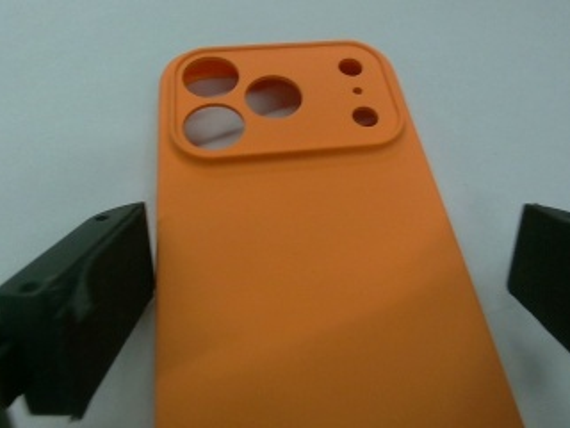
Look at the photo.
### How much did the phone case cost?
Can't tell from the photo.

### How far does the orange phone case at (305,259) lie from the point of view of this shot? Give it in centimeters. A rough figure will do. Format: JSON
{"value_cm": 9}

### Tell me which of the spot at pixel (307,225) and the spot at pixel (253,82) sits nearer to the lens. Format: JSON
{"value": "spot at pixel (307,225)"}

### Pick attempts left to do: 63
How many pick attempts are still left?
There are 63 pick attempts left to do.

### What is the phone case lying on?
The phone case is lying on a plain, pale surface.

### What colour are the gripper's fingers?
Black.

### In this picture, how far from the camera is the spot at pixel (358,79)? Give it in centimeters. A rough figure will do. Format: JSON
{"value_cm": 12}

